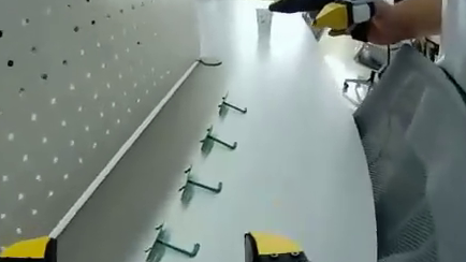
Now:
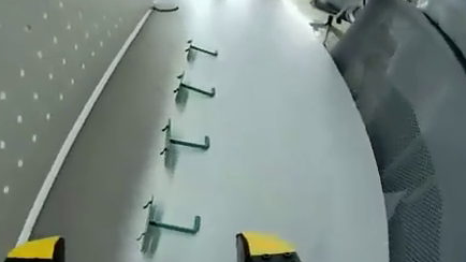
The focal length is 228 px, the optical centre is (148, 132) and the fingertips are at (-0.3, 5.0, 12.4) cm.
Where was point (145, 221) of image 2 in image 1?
[154, 239]
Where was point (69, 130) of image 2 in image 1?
[101, 169]
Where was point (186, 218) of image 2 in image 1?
[188, 243]
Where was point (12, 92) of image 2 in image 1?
[44, 117]
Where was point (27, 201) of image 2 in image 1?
[50, 220]
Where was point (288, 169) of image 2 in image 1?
[287, 218]
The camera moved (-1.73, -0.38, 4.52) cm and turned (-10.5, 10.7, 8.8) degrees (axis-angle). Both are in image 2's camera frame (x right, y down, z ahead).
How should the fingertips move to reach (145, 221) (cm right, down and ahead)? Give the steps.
Same point in image 1: (154, 239)
Lens distortion: too large to triangulate
Depth by eye: about 17.4 cm
Right of the camera: about -0.2 cm
Down from the camera: about 7.2 cm
Offset = (right, down, depth) - fingertips = (-0.2, 7.2, 17.4) - (-0.3, 5.0, 12.4) = (0.1, 2.2, 5.0) cm
Between the fingers? no
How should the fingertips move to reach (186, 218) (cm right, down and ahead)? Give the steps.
Same point in image 1: (188, 243)
Lens distortion: too large to triangulate
Depth by eye: about 17.0 cm
Right of the camera: about 3.0 cm
Down from the camera: about 6.8 cm
Offset = (right, down, depth) - fingertips = (3.0, 6.8, 17.0) - (-0.3, 5.0, 12.4) = (3.3, 1.8, 4.6) cm
Between the fingers? no
